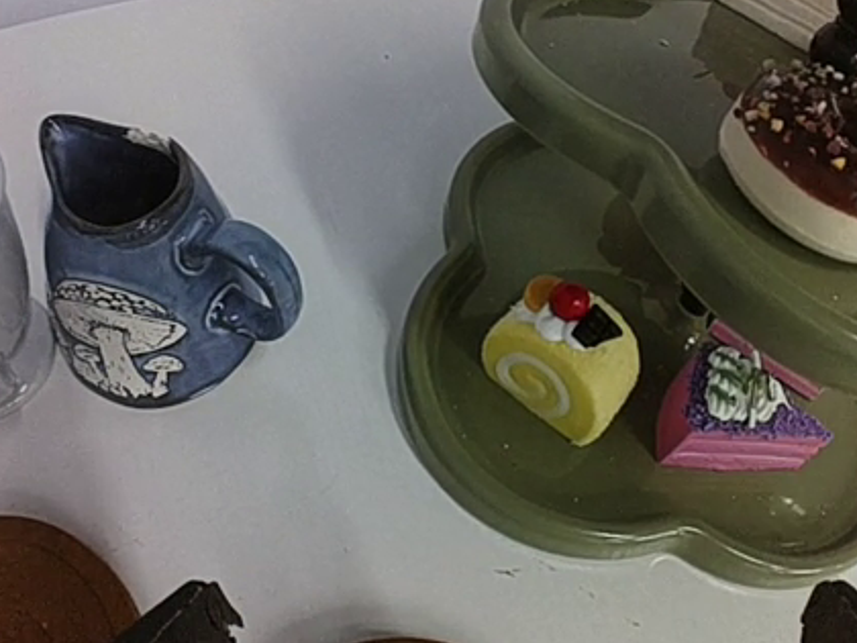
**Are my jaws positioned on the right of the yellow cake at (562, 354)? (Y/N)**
N.

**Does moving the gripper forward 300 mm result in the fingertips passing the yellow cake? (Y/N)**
Y.

